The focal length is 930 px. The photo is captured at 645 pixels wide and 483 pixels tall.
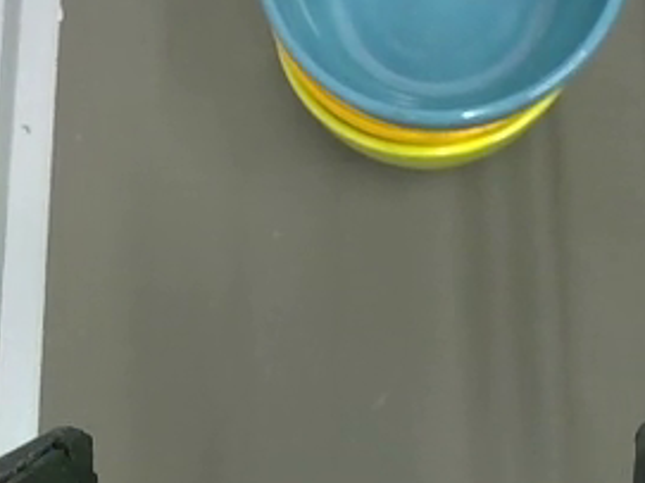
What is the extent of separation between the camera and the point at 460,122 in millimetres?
285

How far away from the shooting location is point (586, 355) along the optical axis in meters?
0.35

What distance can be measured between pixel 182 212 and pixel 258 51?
7.9cm

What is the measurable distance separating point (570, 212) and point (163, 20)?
0.20 meters

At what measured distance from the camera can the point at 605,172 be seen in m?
0.38

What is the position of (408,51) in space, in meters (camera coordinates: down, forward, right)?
(-0.066, 0.330, 0.030)

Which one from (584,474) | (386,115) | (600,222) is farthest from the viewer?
(600,222)

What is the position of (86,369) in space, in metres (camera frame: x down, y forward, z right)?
(0.052, 0.378, -0.096)

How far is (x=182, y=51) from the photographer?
416 millimetres

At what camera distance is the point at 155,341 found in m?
0.38

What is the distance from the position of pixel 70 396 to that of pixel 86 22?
0.550ft

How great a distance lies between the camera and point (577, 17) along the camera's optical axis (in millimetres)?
300

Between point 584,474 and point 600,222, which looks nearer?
point 584,474

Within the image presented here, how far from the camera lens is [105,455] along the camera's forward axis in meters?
0.37

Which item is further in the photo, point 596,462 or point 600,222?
point 600,222

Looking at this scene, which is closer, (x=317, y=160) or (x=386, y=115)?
(x=386, y=115)

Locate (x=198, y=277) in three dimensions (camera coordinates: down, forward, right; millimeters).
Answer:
(15, 384, -51)

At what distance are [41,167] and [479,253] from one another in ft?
0.64

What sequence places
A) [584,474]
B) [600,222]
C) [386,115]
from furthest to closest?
[600,222], [584,474], [386,115]

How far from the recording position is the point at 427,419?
354mm

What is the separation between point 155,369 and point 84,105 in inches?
4.84

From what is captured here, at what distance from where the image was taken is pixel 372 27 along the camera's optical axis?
1.088 feet

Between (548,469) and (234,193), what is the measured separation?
169mm
